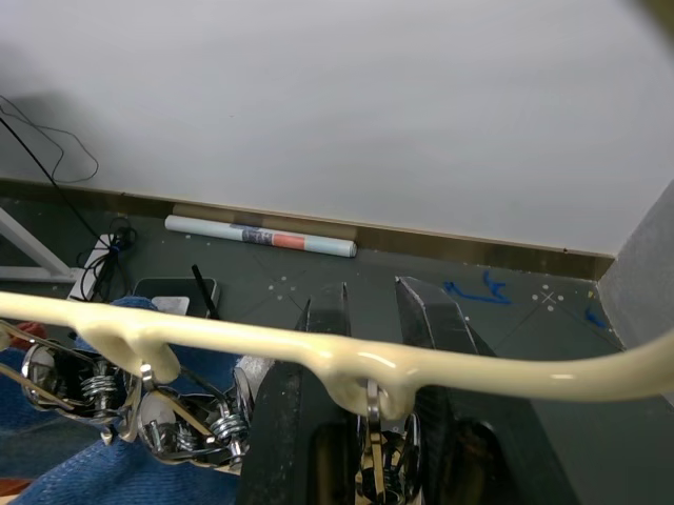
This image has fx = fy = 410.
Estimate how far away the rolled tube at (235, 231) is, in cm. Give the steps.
True size ≈ 59.3 cm
Opposite edges: (164, 221), (357, 250)
Size in the image = √((357 − 164)² + (250 − 221)²) = 195 px
Depth = focal length × true size / size in the image = 410 × 59.3 / 195 = 124.7 cm
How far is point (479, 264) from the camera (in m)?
1.107
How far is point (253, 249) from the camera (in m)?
1.202
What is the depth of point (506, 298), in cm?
104.2
